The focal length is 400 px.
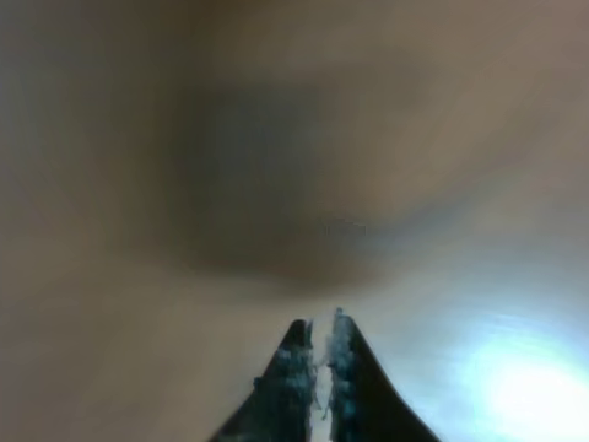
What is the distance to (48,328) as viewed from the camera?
0.164 meters

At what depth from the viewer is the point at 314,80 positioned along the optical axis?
14.1 centimetres

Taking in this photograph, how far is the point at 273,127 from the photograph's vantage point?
0.144 m

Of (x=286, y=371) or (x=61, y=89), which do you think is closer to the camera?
(x=286, y=371)

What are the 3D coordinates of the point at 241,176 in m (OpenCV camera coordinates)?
(-0.019, -0.016, 0.147)

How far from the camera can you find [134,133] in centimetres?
15.2

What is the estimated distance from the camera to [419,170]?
137 mm

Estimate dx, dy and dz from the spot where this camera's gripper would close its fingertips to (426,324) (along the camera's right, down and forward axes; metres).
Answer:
(0.043, 0.003, 0.046)

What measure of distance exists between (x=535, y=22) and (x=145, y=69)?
138mm

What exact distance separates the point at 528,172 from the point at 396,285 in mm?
59

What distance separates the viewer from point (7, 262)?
16.4cm

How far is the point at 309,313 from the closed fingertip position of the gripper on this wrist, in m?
0.052

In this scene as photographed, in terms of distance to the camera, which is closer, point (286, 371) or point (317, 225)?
point (286, 371)

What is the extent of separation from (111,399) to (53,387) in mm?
25

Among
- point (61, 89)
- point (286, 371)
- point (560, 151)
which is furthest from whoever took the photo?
point (61, 89)

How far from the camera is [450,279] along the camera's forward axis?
13.8cm

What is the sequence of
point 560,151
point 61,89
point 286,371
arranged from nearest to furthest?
point 286,371, point 560,151, point 61,89

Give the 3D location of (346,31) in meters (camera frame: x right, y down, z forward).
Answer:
(0.018, -0.066, 0.138)

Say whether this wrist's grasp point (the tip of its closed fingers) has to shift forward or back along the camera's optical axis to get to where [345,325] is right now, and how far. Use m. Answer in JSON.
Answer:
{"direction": "forward", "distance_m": 0.050}

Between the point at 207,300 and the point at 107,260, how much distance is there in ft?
0.140

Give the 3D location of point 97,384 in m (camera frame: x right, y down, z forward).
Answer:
(-0.079, 0.066, 0.162)

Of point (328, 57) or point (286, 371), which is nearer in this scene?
point (286, 371)

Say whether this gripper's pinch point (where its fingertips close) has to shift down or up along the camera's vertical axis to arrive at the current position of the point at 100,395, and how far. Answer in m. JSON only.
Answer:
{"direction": "down", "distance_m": 0.036}

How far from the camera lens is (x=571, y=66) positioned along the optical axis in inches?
5.01

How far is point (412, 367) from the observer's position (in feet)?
0.468

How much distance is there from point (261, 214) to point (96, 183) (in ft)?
0.216

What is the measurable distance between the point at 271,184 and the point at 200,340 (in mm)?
66
